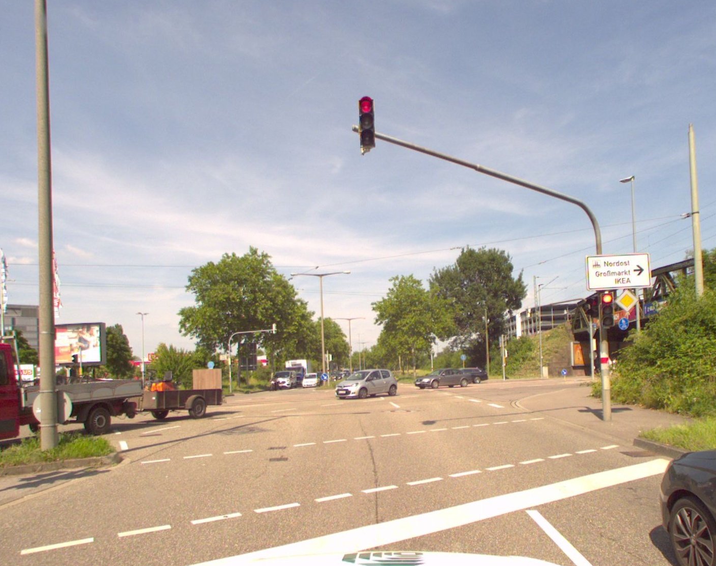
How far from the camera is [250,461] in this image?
804cm

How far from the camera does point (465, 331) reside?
63562 millimetres

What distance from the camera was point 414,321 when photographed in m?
56.2

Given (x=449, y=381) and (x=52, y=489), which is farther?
(x=449, y=381)

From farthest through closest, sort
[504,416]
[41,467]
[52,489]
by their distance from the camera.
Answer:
[504,416] > [41,467] > [52,489]

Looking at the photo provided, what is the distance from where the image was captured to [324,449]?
349 inches

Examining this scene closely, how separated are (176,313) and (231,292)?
18.2 feet

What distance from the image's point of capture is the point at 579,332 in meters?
57.8

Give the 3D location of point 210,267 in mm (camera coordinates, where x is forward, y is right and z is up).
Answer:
(46561, -13355, 1199)

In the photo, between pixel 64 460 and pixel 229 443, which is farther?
pixel 229 443

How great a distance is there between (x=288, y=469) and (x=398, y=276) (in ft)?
179

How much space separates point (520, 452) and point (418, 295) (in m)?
49.1

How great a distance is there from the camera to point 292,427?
1264 centimetres

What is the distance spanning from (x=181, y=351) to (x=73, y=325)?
1911cm

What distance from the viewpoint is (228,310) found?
46461 mm

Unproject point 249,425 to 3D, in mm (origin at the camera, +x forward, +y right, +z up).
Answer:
(13322, -2974, -3854)

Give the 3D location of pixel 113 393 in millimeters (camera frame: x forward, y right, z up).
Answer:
(12886, -6357, -2850)

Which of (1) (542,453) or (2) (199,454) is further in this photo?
(2) (199,454)

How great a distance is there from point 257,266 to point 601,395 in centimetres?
3598

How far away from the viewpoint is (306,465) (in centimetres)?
746

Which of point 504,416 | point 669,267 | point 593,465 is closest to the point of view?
point 593,465

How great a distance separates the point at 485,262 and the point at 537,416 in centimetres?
5190

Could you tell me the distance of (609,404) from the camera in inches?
609
